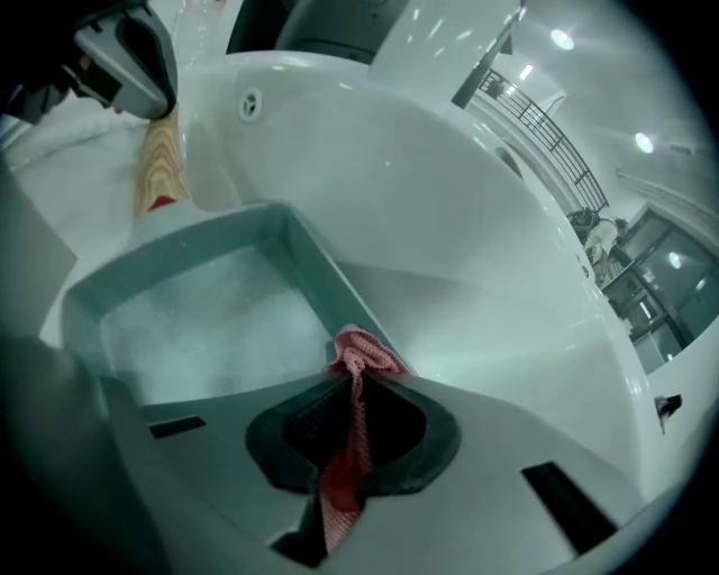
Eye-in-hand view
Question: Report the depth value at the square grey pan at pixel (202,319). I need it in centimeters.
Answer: About 8.0 cm

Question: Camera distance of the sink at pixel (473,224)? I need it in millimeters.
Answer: About 74 mm

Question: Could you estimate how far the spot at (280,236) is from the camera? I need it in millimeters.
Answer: About 124 mm

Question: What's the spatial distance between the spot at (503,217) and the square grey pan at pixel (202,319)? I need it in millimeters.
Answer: About 175 mm

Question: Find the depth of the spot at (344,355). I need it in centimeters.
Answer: About 11.6 cm

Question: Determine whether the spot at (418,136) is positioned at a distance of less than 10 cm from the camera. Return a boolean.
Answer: True

